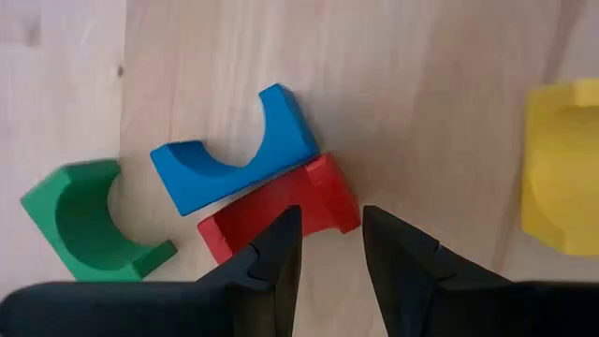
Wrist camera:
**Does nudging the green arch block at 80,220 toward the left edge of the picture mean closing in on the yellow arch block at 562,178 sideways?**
no

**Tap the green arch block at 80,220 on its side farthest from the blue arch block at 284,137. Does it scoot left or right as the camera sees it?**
right

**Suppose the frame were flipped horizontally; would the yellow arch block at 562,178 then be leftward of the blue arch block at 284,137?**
yes

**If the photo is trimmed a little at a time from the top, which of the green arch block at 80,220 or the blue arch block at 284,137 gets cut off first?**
the blue arch block

